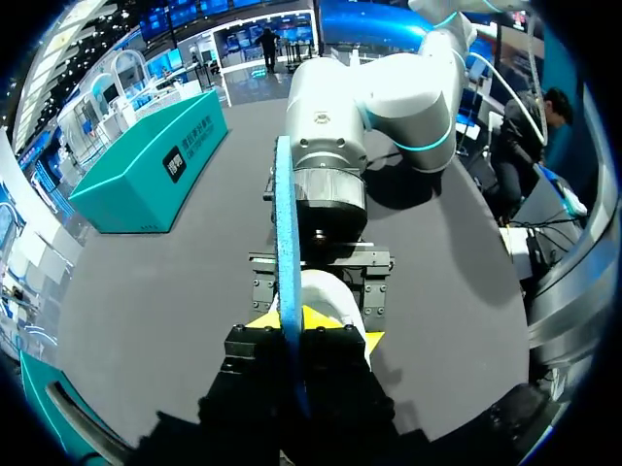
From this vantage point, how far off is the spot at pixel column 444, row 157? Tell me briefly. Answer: From the lens, the spot at pixel column 444, row 157 is about 22.4cm away.
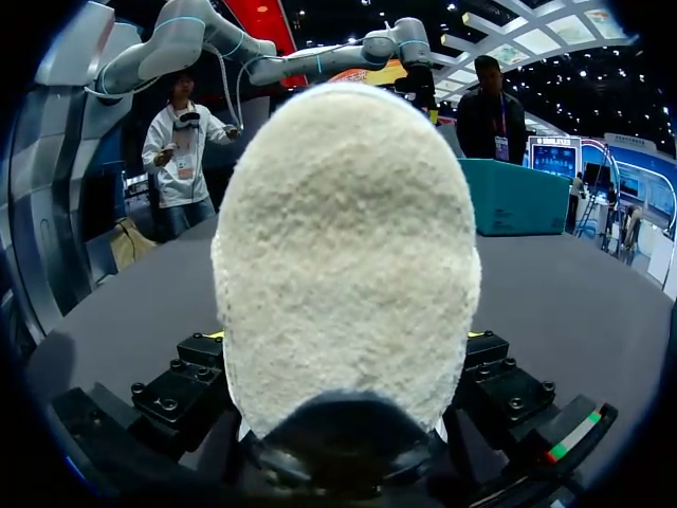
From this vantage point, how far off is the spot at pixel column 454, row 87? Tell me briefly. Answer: From the lens, the spot at pixel column 454, row 87 is about 409.1cm away.
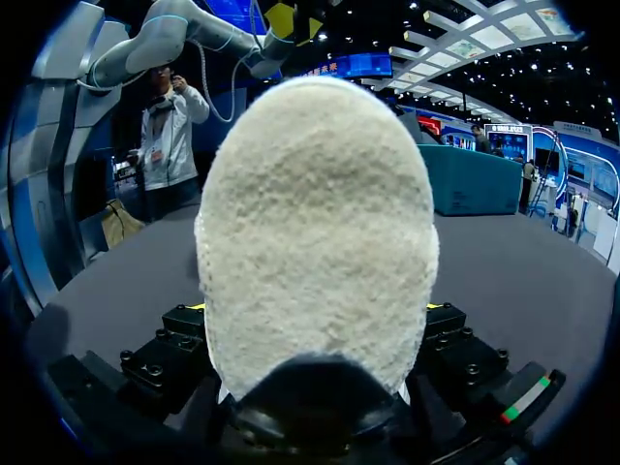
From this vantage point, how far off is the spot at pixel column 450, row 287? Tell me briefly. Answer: From the lens, the spot at pixel column 450, row 287 is about 15.6cm away.
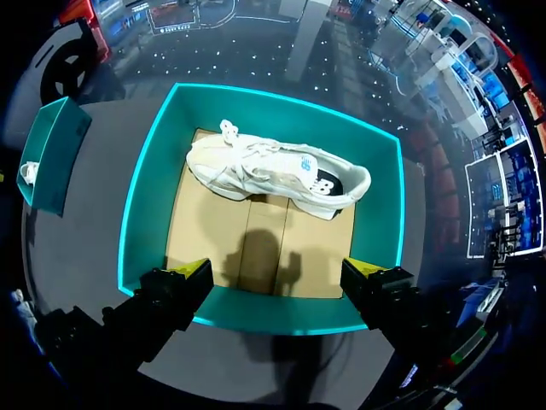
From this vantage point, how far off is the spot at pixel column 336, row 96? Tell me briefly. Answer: From the lens, the spot at pixel column 336, row 96 is about 42.4cm away.
